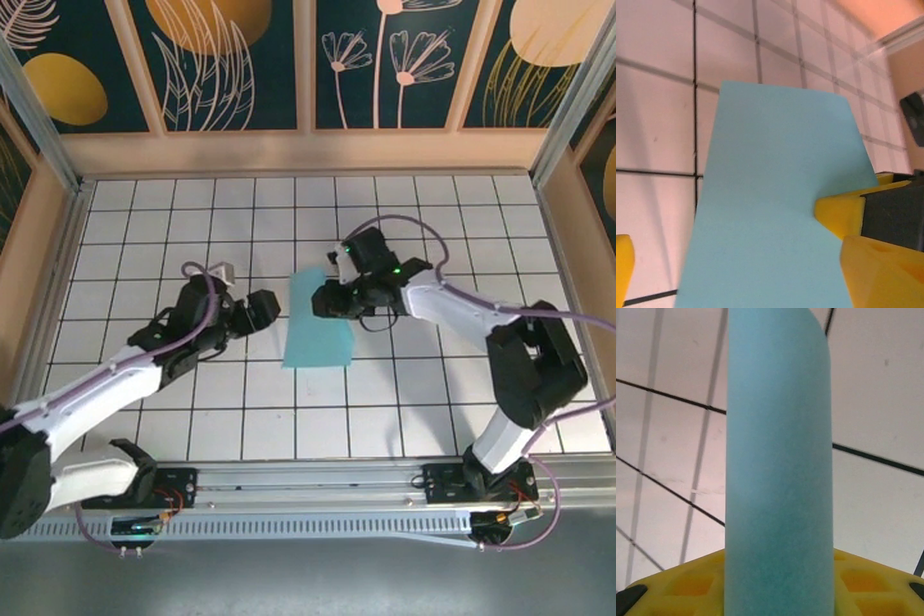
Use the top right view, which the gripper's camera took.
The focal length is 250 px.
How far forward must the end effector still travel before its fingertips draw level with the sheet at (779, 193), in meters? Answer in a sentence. In the gripper's forward direction, the gap from the tips to the sheet at (779, 193) measures 0.090m.
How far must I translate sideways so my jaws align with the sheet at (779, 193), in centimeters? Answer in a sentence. For the fingers to line up with the sheet at (779, 193), the hand should shift 3.3cm right.
